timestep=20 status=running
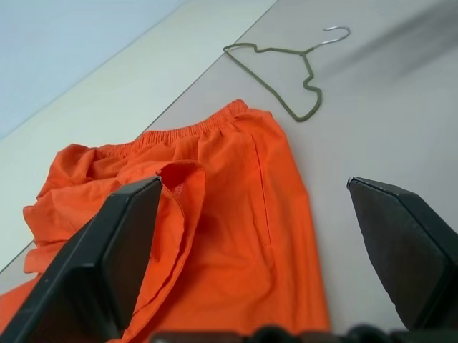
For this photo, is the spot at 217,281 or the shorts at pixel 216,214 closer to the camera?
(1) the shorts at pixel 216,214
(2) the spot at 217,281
2
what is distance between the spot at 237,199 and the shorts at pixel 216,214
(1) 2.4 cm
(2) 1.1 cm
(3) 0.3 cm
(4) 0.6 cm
1
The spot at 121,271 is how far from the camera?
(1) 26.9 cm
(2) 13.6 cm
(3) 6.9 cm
3
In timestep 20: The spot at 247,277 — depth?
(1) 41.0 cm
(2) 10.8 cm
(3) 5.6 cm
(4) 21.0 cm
4
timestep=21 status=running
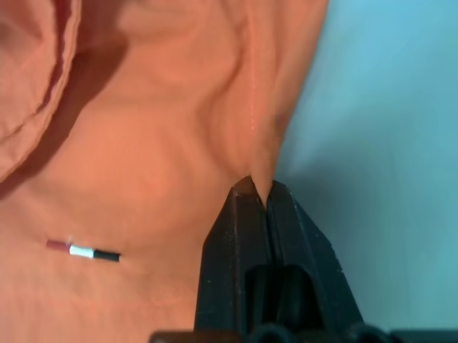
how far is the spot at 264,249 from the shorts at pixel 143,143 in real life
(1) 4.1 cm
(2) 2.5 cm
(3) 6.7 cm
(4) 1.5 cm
3
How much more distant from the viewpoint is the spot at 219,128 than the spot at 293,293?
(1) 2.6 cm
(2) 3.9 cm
2
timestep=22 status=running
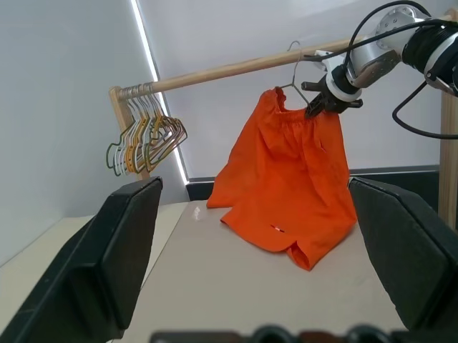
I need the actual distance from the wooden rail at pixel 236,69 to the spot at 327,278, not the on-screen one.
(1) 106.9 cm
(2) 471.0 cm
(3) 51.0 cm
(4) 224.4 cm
3
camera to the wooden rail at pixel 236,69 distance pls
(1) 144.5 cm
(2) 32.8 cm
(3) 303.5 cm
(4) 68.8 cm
4
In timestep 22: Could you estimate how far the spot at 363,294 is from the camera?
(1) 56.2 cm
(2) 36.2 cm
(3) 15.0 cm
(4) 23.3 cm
2
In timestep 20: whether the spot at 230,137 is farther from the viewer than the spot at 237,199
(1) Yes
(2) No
1
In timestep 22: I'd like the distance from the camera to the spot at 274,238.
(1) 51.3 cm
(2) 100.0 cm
1
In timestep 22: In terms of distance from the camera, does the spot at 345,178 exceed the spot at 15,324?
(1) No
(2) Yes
2
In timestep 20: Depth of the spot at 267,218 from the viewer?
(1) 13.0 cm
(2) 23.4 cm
2
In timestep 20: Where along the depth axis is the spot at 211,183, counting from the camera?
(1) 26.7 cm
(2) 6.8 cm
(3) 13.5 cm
1
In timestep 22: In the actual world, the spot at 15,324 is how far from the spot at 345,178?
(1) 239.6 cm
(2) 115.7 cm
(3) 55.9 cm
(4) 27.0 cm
3
